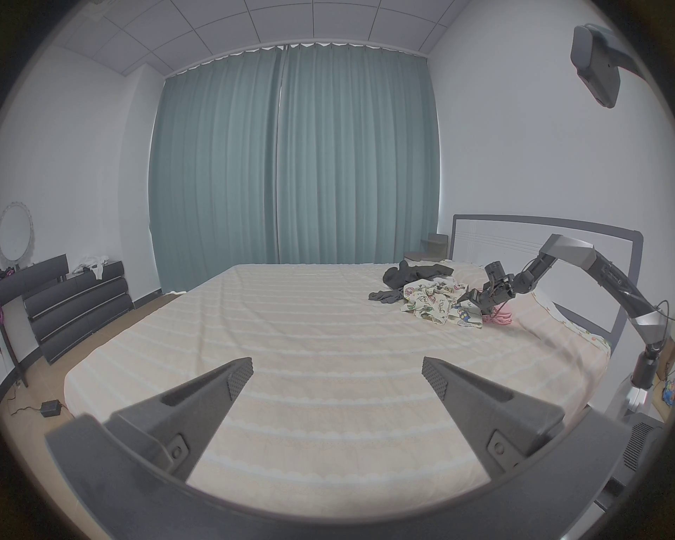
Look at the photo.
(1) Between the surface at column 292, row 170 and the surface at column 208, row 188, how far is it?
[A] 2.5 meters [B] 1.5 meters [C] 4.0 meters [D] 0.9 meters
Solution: [D] 0.9 meters
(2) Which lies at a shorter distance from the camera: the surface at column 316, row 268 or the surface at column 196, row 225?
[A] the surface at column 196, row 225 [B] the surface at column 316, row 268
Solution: [B] the surface at column 316, row 268
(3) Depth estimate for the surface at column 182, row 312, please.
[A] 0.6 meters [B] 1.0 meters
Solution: [A] 0.6 meters
